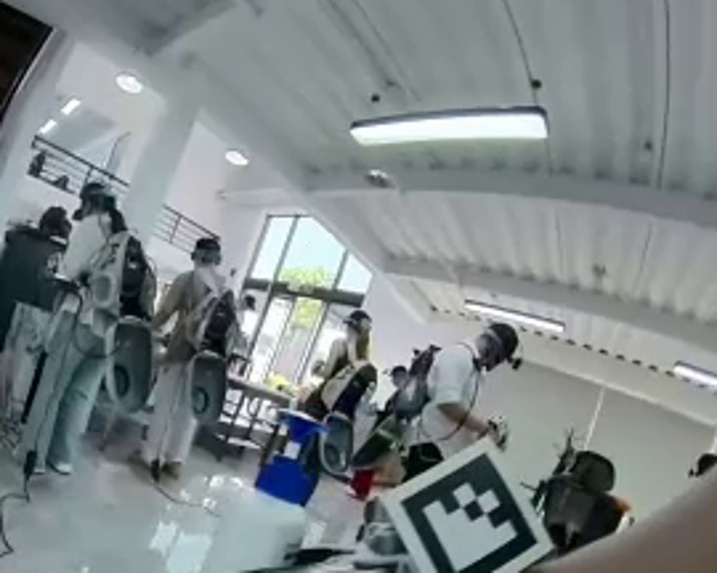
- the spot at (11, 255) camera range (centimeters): 207
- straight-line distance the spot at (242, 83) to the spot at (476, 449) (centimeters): 342
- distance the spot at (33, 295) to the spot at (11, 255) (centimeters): 34
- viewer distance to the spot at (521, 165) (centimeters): 318
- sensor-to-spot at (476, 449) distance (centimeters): 20
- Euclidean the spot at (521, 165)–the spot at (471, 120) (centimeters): 94
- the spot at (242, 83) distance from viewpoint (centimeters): 306
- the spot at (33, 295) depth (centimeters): 207
